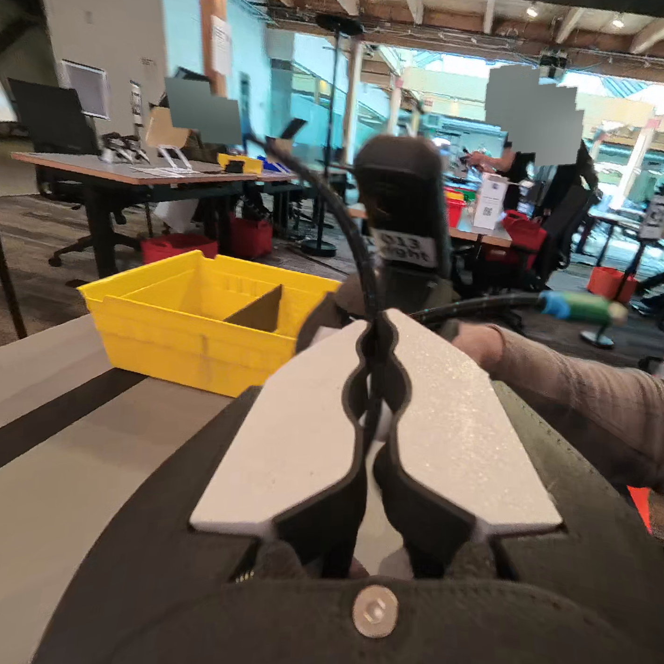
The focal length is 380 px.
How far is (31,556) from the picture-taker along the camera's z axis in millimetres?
283

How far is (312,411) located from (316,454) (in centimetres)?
1.3

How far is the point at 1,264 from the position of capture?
60.56 inches

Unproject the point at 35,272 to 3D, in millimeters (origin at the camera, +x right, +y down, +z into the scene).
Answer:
(-1887, -374, 2747)

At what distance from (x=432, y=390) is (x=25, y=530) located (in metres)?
0.351

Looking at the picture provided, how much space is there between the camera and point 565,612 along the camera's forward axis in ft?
0.143

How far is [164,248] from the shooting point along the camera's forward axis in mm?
2643

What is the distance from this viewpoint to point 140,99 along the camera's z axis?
3.280 meters

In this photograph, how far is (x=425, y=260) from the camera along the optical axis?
228 millimetres

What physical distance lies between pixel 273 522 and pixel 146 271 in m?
0.532

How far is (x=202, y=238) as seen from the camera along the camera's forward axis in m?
2.986

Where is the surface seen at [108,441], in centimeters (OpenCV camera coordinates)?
(-20.9, 10.7, 38.7)

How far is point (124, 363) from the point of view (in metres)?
0.486

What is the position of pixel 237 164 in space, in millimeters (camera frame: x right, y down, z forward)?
(-660, -1218, 2958)

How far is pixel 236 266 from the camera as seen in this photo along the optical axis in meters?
0.612

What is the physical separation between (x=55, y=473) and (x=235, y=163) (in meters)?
2.948

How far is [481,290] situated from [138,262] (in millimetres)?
2651

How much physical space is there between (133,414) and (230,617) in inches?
16.76
